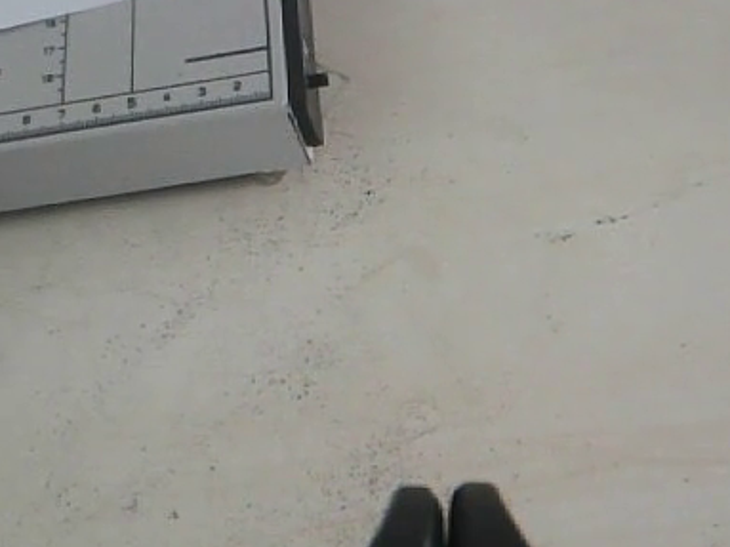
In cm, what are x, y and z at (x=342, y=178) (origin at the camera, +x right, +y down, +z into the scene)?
(-0.7, -3.0, 29.8)

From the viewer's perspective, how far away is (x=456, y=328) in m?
0.268

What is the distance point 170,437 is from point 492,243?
10.8cm

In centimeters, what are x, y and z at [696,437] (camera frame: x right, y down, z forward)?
(8.8, 4.3, 24.1)

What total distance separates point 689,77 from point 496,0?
0.070 m

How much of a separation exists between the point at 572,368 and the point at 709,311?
0.137 ft

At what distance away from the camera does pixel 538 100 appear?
0.296 metres

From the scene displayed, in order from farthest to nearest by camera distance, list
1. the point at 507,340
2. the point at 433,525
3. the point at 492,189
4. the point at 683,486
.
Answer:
the point at 492,189 > the point at 507,340 > the point at 683,486 > the point at 433,525

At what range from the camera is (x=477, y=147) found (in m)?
0.293

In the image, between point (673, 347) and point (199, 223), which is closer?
point (673, 347)

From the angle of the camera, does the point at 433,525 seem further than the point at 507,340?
No

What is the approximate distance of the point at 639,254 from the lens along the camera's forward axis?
0.267 m

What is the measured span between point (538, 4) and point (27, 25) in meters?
0.160

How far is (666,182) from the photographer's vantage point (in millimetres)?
275

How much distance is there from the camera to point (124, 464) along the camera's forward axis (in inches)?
10.64

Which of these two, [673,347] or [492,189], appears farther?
[492,189]

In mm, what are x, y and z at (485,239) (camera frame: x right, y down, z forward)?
(36, -10, 279)

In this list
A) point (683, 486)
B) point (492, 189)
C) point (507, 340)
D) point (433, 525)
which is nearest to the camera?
point (433, 525)

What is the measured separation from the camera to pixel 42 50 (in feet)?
0.952

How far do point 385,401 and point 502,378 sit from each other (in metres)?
0.033

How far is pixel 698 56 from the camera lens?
29.2 cm

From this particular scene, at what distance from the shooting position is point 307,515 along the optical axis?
9.98 inches

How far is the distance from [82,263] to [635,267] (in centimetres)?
16.9
